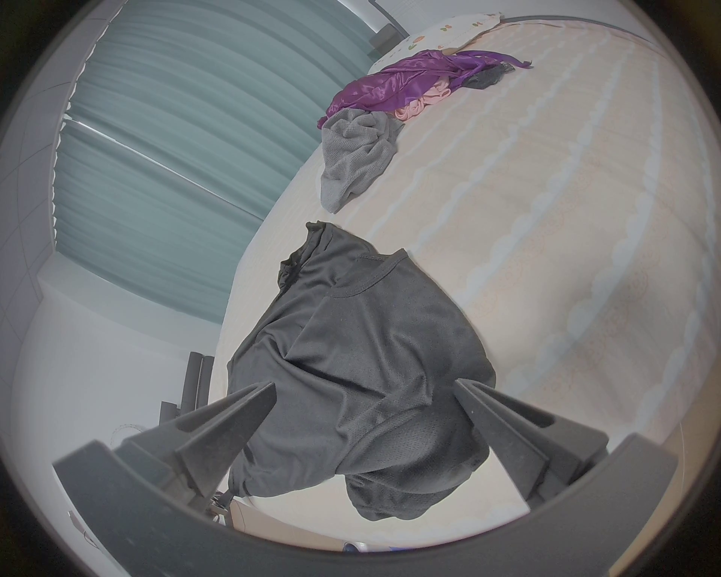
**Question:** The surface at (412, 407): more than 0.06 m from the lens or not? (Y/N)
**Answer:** Y

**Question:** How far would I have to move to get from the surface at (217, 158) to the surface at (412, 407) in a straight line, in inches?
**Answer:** 69.1 in

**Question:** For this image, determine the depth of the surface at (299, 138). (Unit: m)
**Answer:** 1.147 m

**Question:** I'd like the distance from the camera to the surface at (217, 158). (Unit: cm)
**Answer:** 104.6 cm

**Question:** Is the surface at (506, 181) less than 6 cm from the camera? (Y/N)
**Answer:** N

